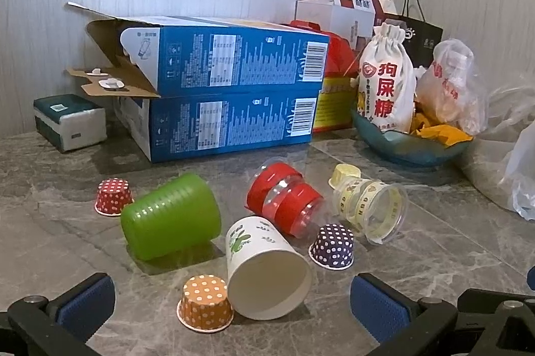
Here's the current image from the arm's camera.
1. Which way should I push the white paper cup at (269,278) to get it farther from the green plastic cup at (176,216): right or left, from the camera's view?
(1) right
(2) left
1
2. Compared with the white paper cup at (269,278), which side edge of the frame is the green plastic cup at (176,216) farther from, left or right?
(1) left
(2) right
2
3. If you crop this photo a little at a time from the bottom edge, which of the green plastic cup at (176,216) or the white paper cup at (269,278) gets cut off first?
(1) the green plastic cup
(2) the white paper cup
2
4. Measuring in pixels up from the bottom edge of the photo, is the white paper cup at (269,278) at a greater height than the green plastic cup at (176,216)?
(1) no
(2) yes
1
